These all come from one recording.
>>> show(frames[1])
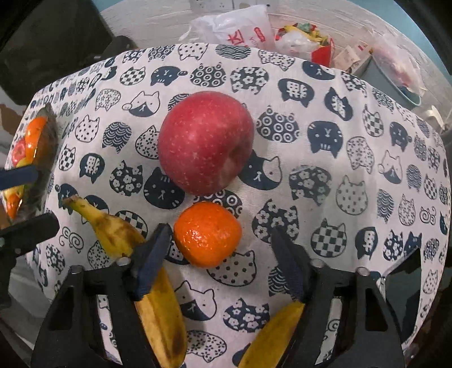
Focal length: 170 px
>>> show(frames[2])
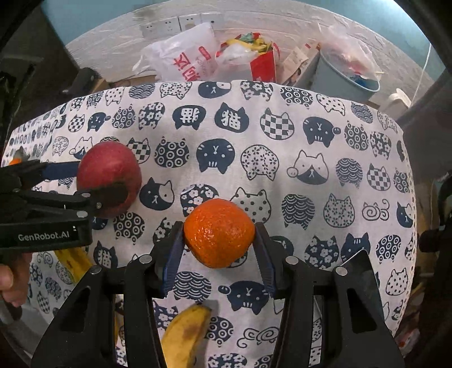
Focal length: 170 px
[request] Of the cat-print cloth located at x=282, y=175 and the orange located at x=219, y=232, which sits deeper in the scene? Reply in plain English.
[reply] Comparing the cat-print cloth located at x=282, y=175 with the orange located at x=219, y=232, the object at greater depth is the cat-print cloth.
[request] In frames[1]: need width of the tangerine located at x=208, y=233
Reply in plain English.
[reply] The estimated width of the tangerine located at x=208, y=233 is 4.3 centimeters.
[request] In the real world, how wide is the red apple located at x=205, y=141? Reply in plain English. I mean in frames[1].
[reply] From the image, the width of the red apple located at x=205, y=141 is estimated at 6.4 centimeters.
